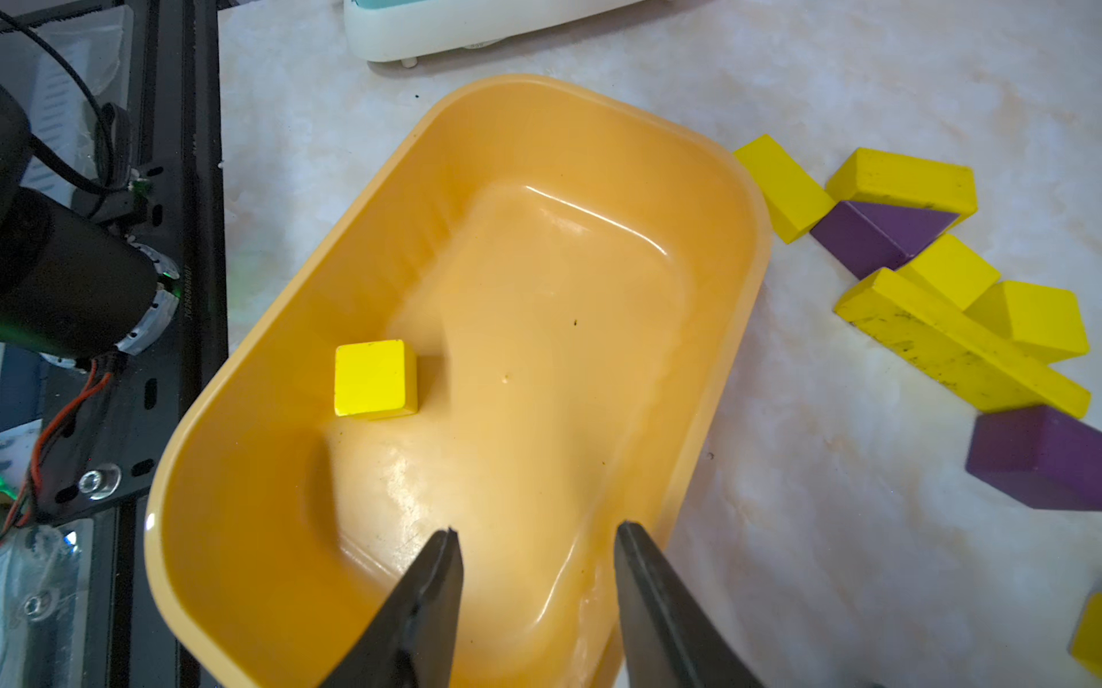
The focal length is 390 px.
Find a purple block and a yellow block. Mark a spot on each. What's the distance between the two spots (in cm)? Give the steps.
Purple block: at (874, 235), depth: about 19.8 cm
Yellow block: at (947, 345), depth: about 17.9 cm
Gap across the image: about 5.5 cm
Depth gap = 19.8 - 17.9 = 1.9 cm
Straight-line distance = sqrt(gap across the image^2 + depth gap^2) = sqrt(5.5^2 + 1.9^2) = 5.8 cm
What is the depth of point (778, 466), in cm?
18.5
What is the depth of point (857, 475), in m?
0.183
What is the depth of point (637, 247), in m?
0.223
